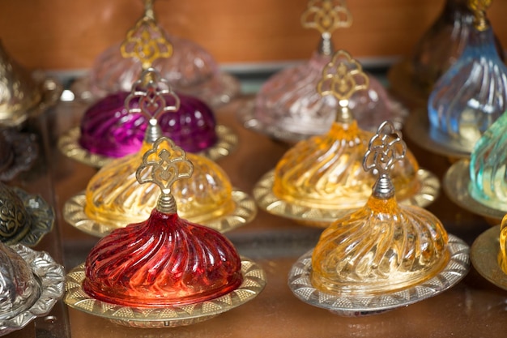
Checking: how far is the yellow glass dome at x=381, y=235 from my camera right now?
Answer: 106.3 centimeters
Tell me the distance from the camera to the red glass dome lid at x=164, y=252.
Answer: 104.9 centimeters
The ornate metal finial at x=384, y=157 is how far from the camera?
Answer: 105.4 centimeters
Estimate the distance from the camera to the amber glass dome at x=141, y=199.
Answer: 113.9 centimeters
How far from the yellow glass dome at x=381, y=235 is the purple glass dome at x=131, y=127?
Answer: 23.4 centimeters
the depth at the purple glass dome at x=131, y=127?
Answer: 123.1 centimeters
